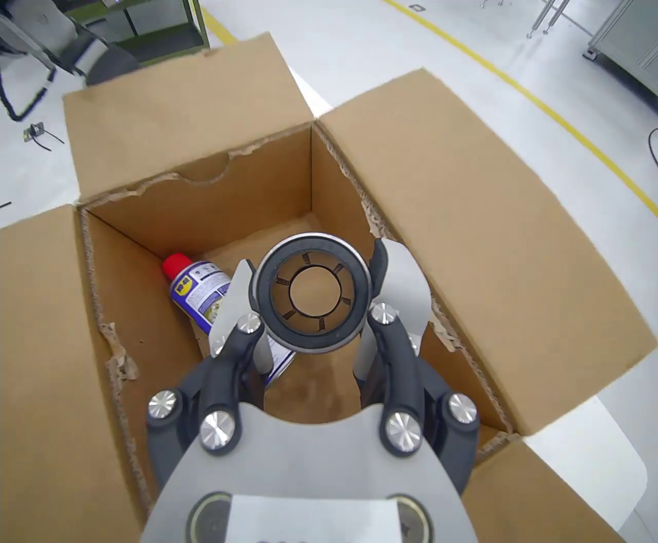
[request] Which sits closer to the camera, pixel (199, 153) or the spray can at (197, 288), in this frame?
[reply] Pixel (199, 153)
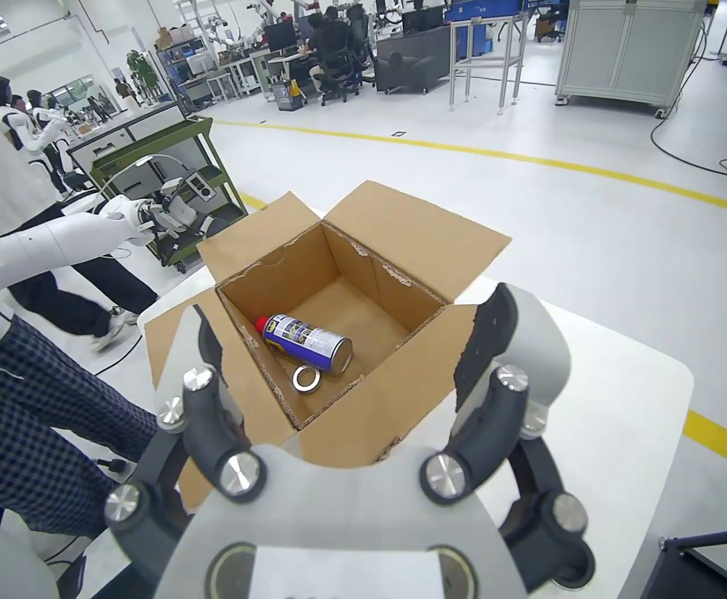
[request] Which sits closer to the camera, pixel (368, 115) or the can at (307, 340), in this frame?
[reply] The can at (307, 340)
